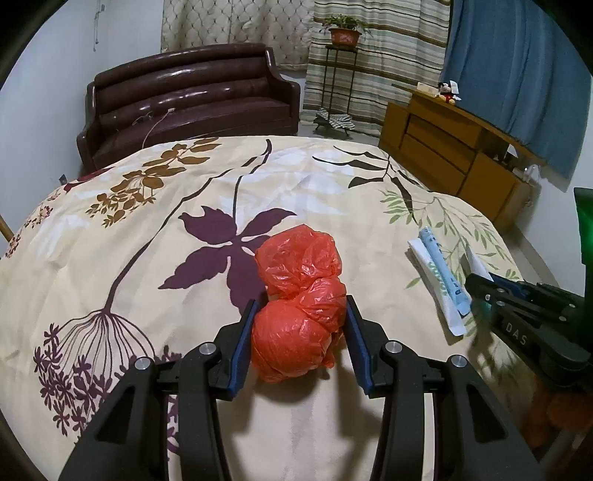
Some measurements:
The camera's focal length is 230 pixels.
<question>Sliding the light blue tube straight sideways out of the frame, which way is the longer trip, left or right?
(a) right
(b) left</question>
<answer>(b) left</answer>
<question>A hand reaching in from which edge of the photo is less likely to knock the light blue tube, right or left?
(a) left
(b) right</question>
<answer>(a) left</answer>
